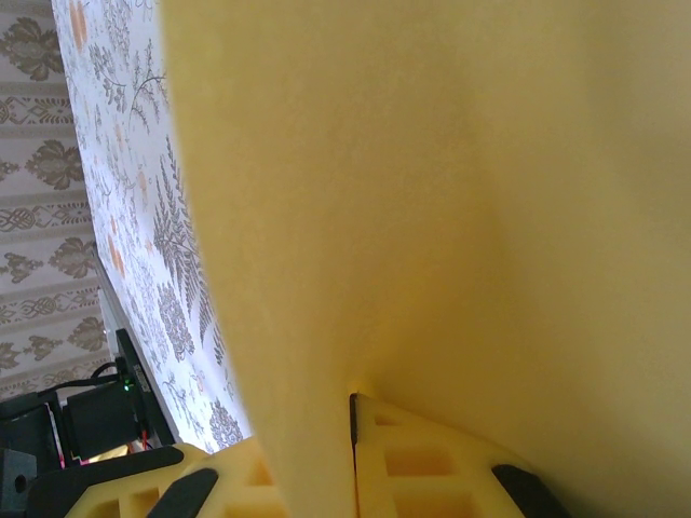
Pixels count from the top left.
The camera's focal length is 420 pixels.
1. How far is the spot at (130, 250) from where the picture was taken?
about 0.336 m
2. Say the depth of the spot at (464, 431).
about 0.074 m
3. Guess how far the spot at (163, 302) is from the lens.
about 0.269 m
